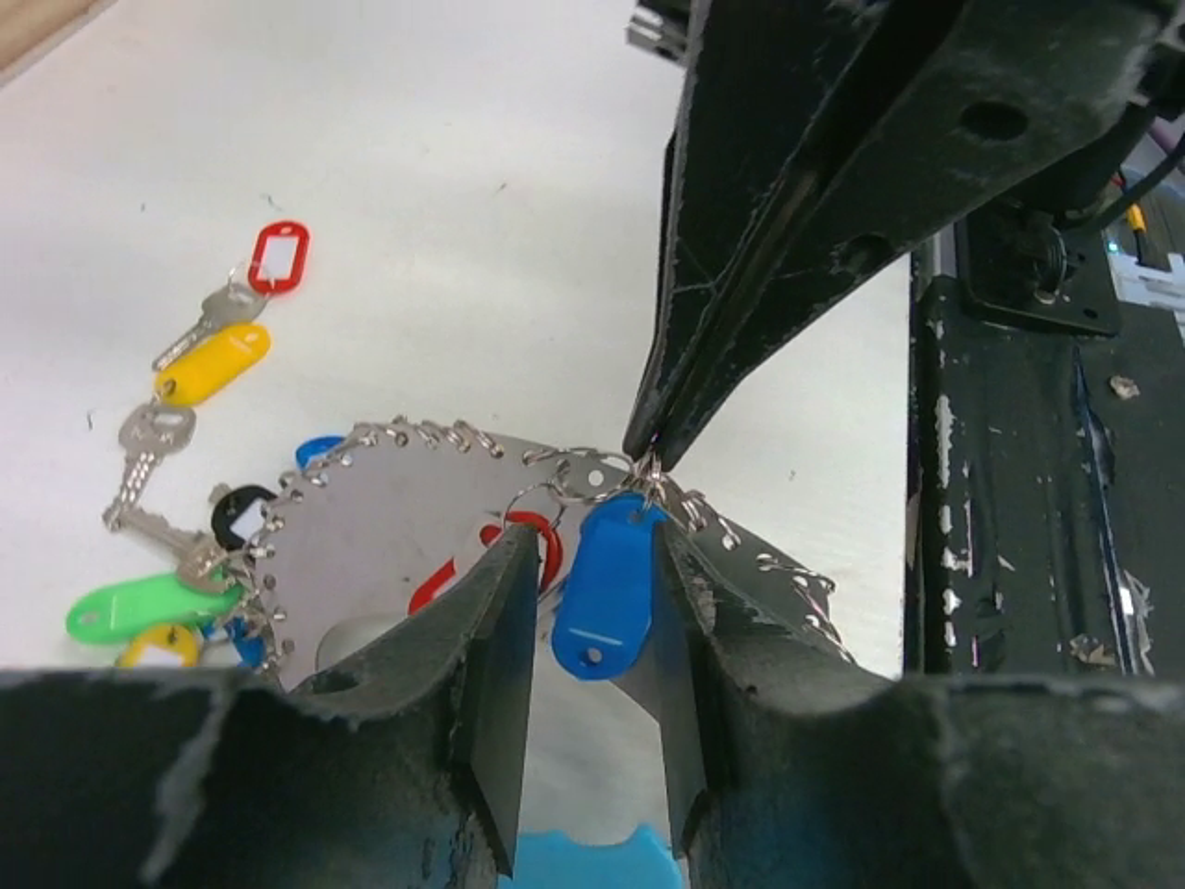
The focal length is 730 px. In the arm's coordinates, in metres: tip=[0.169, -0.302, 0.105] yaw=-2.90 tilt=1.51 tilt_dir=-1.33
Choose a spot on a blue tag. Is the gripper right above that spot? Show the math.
Blue tag: at (602, 619)
Where the gripper would land: (590, 583)
Gap right in the picture: about 0.003 m
Gap up in the picture: about -0.008 m
Picture right, in the arm's axes = (cos(yaw), sin(yaw)) = (cos(-2.90), sin(-2.90)) = (-0.971, -0.239)
Picture up, in the arm's axes = (-sin(yaw), cos(yaw)) = (0.239, -0.971)
Move = gap right * picture right + gap up * picture up = 0.003 * (-0.971, -0.239) + (-0.008) * (0.239, -0.971) = (-0.005, 0.007) m
Goal = tip + move = (0.169, -0.302) + (-0.005, 0.007) = (0.164, -0.295) m
Distance to move = sqrt((-0.005)^2 + 0.007^2) = 0.009 m
Lined up (within 0.02 m)? 0.009 < 0.02, so yes
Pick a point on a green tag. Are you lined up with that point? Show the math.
Green tag: at (117, 612)
Where the gripper would land: (590, 583)
Gap right in the picture: about -0.145 m
Gap up in the picture: about 0.017 m (as if seen from straight overhead; perspective puts the point's pixel below the landing spot)
Picture right, in the arm's axes = (cos(yaw), sin(yaw)) = (cos(-2.90), sin(-2.90)) = (-0.971, -0.239)
Picture up, in the arm's axes = (-sin(yaw), cos(yaw)) = (0.239, -0.971)
Move = gap right * picture right + gap up * picture up = -0.145 * (-0.971, -0.239) + 0.017 * (0.239, -0.971) = (0.145, 0.018) m
Goal = tip + move = (0.169, -0.302) + (0.145, 0.018) = (0.314, -0.284) m
Distance to move = sqrt(0.145^2 + 0.018^2) = 0.146 m
Lined up (within 0.02 m)? 0.146 >= 0.02, so no
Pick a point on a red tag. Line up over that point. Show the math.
Red tag: at (282, 245)
Where the gripper would land: (590, 583)
Gap right in the picture: about -0.140 m
Gap up in the picture: about 0.194 m
Picture right, in the arm's axes = (cos(yaw), sin(yaw)) = (cos(-2.90), sin(-2.90)) = (-0.971, -0.239)
Picture up, in the arm's axes = (-sin(yaw), cos(yaw)) = (0.239, -0.971)
Move = gap right * picture right + gap up * picture up = -0.140 * (-0.971, -0.239) + 0.194 * (0.239, -0.971) = (0.182, -0.155) m
Goal = tip + move = (0.169, -0.302) + (0.182, -0.155) = (0.351, -0.457) m
Distance to move = sqrt(0.182^2 + (-0.155)^2) = 0.239 m
Lined up before moving (within 0.02 m)? 0.239 >= 0.02, so no
